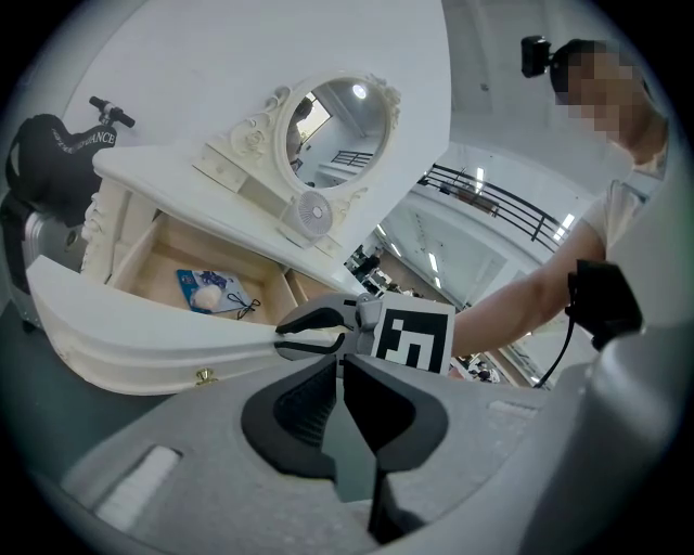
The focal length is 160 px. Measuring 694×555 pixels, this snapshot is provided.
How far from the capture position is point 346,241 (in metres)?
1.01

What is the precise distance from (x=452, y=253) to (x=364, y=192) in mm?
3440

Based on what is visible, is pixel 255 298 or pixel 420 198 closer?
pixel 255 298

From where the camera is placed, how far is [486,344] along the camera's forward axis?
0.17 m

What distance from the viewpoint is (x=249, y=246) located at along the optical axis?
31.5 cm

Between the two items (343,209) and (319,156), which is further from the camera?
(319,156)

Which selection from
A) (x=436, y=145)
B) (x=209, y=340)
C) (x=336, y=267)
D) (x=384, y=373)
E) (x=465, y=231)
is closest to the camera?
(x=384, y=373)

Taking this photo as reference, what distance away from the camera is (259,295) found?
15.85 inches

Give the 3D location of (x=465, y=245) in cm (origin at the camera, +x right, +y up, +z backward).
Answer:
(235.1, 59.5, -277.7)

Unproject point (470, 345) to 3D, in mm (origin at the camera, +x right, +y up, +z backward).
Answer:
(171, -96, -184)

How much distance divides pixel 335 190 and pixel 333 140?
6.29m

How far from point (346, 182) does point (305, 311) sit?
31.48 inches

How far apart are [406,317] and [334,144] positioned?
7.08m

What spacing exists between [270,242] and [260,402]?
1.214 feet

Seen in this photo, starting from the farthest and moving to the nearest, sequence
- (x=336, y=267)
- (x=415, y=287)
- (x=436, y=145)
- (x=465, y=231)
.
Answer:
(x=415, y=287) > (x=465, y=231) > (x=436, y=145) > (x=336, y=267)

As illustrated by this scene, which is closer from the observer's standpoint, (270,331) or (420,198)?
(270,331)

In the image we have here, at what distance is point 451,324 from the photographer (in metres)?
0.10

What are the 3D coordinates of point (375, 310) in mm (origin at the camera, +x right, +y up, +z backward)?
(27, -32, -145)

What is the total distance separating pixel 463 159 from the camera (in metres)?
3.13

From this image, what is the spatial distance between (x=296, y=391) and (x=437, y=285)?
17.489 feet

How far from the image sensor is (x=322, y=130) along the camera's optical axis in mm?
4618

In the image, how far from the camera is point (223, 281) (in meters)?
0.33

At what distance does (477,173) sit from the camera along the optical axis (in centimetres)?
305.9

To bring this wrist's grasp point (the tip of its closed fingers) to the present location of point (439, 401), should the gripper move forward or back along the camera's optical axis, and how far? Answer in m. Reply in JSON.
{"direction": "back", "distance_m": 0.060}

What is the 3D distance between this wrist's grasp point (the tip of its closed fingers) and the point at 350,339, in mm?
60

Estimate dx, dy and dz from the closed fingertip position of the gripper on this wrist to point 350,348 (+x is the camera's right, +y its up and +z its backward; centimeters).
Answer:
(-0.3, -2.3, -5.3)

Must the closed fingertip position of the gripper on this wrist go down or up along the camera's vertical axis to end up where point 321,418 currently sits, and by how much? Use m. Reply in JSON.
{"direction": "down", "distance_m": 0.035}
